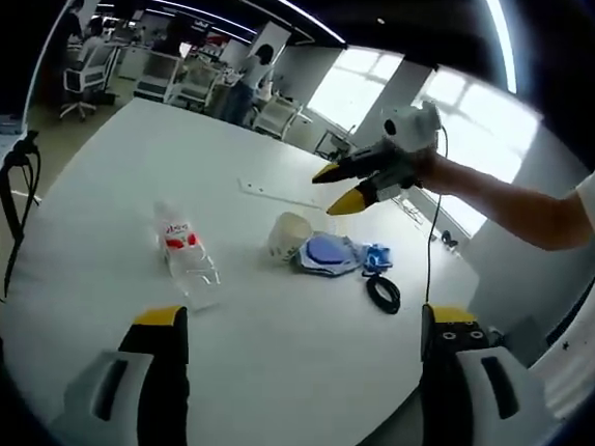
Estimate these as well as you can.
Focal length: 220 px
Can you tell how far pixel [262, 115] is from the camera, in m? 2.7 m.
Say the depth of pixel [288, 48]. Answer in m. 5.0 m.
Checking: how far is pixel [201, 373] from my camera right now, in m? 0.2 m.
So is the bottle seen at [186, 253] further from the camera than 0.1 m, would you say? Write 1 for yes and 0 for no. 1
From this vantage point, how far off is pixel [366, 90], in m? 3.1 m.
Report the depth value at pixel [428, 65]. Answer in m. 2.1 m.
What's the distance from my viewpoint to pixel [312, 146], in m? 3.6 m.
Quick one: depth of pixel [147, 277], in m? 0.2 m.
